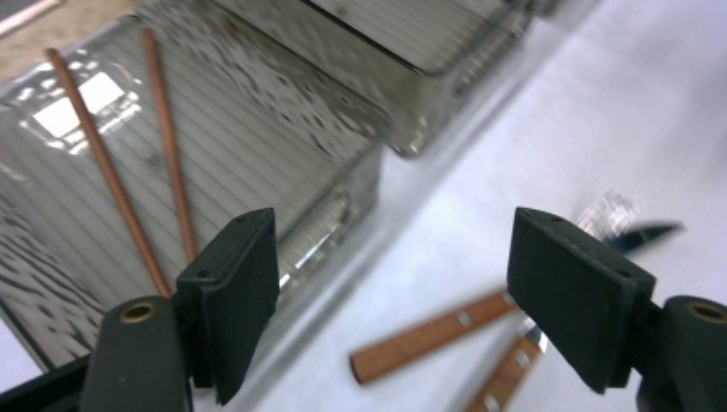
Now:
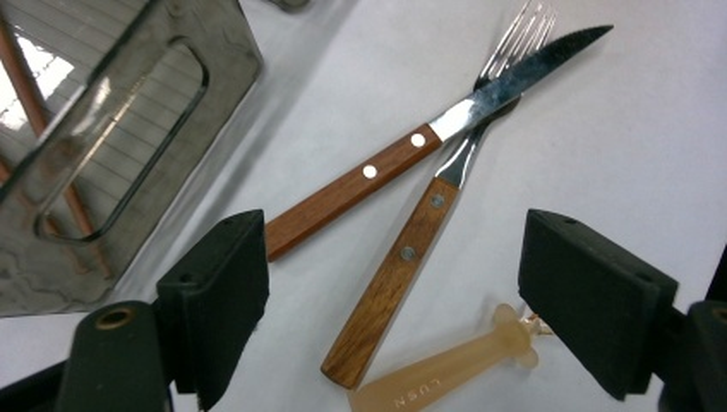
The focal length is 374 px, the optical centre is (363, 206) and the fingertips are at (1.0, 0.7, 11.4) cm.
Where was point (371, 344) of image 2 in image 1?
out of view
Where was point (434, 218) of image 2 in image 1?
[517, 374]
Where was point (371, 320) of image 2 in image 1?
out of view
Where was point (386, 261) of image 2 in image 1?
[470, 406]
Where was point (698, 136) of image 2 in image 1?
out of view
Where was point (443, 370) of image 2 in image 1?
out of view
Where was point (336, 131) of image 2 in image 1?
[433, 270]
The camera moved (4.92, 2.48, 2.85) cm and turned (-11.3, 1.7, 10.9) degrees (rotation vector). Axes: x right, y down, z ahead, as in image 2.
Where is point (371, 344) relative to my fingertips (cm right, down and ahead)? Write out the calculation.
In image 1: out of view, so can't triangulate
Estimated depth ≈ 15.5 cm
Right of the camera = (x - centre x) × depth / focal length = (371 - 363) × 15.5 / 374 = 0.3 cm
Down from the camera = (y - centre y) × depth / focal length = (344 - 206) × 15.5 / 374 = 5.7 cm
From the fingertips = (right, down, depth) - fingertips = (0.3, 5.7, 15.5) - (1.0, 0.7, 11.4) = (-0.7, 5.0, 4.1) cm
Would the fingertips close on that exact spot? no
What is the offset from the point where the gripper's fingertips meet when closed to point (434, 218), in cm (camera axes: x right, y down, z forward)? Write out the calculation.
In image 1: (517, 374)
Lens distortion: small
Without the rotation = (517, 374) rotated by (11.3, -1.7, -10.9) degrees = (516, 262)
Disparity in x = 516 - 434 = 82 px
Pixels from centre = 516 - 363 = 153 px
Depth = (focal length × move right - pixels from centre × move ahead) / disparity = (374 × 4.92 - 153 × 2.85) / 82 = (1840.08 - 436.05) / 82 = 1404.03 / 82 = 17.1 cm
Right of the camera = (x - centre x) × depth / focal length = (434 - 363) × 17.1 / 374 = 3.2 cm
Down from the camera = (y - centre y) × depth / focal length = (218 - 206) × 17.1 / 374 = 0.5 cm
From the fingertips = (right, down, depth) - fingertips = (3.2, 0.5, 17.1) - (1.0, 0.7, 11.4) = (2.2, -0.2, 5.7) cm
Would the fingertips close on that exact spot? no
